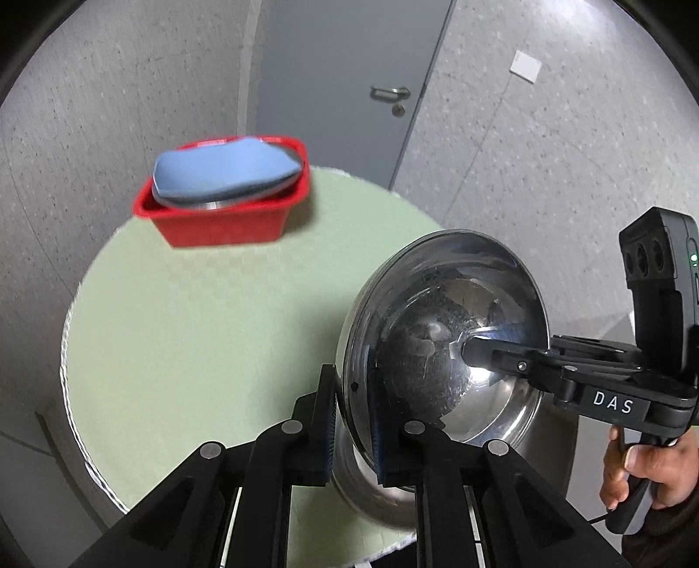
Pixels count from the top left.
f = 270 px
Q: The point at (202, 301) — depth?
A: ~274 millimeters.
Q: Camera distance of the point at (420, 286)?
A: ~158 millimeters.
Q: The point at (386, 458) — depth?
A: ~67 millimeters.
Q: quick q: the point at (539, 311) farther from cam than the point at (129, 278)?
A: No.
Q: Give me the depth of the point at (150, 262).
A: ~289 millimeters.
